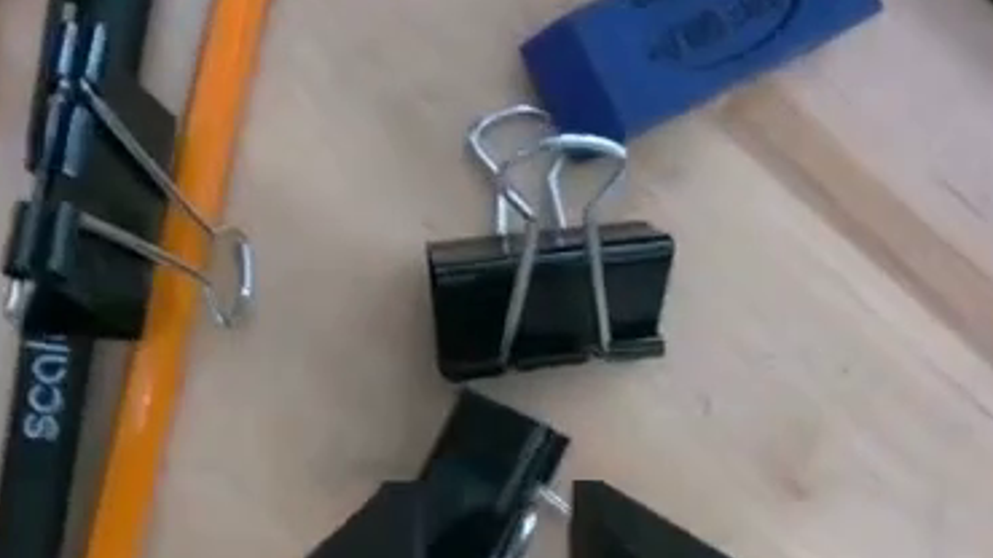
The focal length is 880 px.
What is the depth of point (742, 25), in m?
0.128
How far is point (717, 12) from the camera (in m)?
0.127
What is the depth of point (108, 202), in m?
0.104
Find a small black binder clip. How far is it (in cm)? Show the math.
Location: (548, 291)
Edge pixels: (429, 250), (650, 227)
Size in pixels = sqrt((650 - 429)^2 + (250 - 227)^2) = 222 px
Real size ≈ 3.2 cm
Distance from the camera = focal length * real size / size in pixels = 880 * 3.2 / 222 = 12.7 cm
